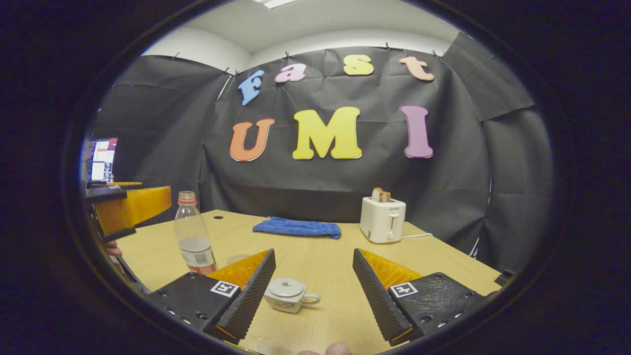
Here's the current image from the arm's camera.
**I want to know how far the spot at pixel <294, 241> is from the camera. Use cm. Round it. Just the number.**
51

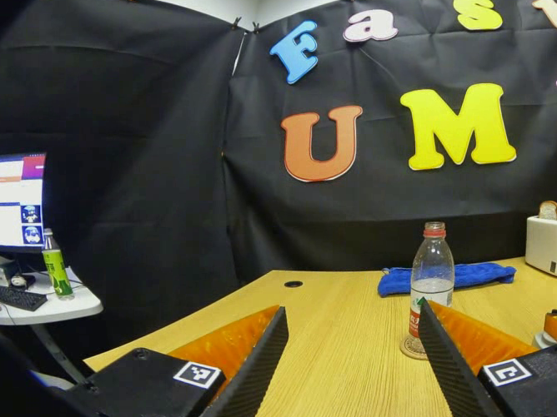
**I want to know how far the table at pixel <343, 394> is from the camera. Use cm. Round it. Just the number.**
24

